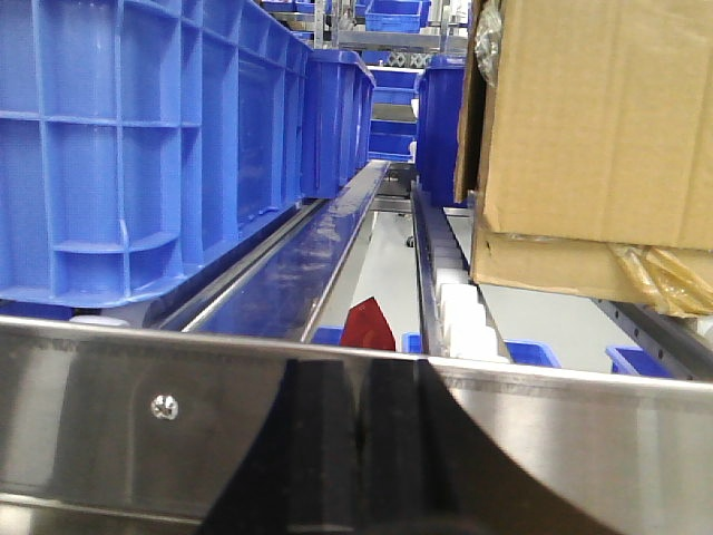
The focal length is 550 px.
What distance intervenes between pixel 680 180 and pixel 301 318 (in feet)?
0.717

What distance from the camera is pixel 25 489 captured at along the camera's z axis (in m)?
0.192

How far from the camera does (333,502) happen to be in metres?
0.069

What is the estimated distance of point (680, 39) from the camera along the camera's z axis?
0.946ft

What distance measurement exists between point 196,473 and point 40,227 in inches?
5.23

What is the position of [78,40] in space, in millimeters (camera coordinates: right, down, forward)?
(-114, -86, 224)

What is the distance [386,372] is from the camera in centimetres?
10.5

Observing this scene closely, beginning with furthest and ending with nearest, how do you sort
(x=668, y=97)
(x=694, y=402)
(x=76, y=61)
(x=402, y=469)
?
(x=668, y=97) > (x=76, y=61) > (x=694, y=402) > (x=402, y=469)

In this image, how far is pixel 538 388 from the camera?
175 mm

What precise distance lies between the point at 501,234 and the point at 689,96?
0.120 meters

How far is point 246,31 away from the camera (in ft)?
1.187

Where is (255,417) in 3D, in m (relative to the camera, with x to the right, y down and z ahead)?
(-0.034, 0.055, 0.183)

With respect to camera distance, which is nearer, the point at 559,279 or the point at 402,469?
the point at 402,469

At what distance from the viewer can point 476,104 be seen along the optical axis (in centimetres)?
34.5

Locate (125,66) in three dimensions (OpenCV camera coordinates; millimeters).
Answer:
(-98, -78, 233)

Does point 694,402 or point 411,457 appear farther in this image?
point 694,402

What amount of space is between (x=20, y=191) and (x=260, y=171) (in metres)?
0.225

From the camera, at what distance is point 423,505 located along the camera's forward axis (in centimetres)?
7.3

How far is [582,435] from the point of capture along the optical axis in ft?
0.567

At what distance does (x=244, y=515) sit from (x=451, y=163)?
0.607 meters

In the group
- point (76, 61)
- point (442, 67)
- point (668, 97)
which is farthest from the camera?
point (442, 67)

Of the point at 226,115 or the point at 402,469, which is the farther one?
the point at 226,115

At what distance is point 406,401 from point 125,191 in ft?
0.638
